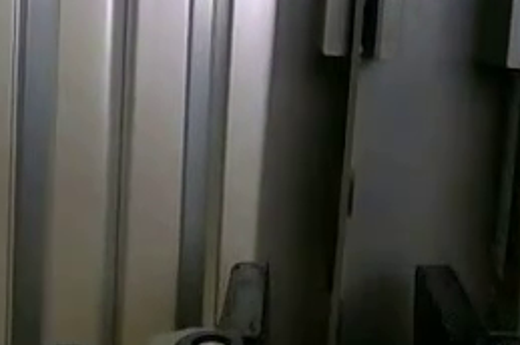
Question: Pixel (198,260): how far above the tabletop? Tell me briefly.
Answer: It's 0 mm up.

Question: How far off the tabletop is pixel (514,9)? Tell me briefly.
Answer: Its height is 30 mm.

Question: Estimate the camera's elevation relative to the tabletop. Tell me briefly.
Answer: The camera is at 184 mm.

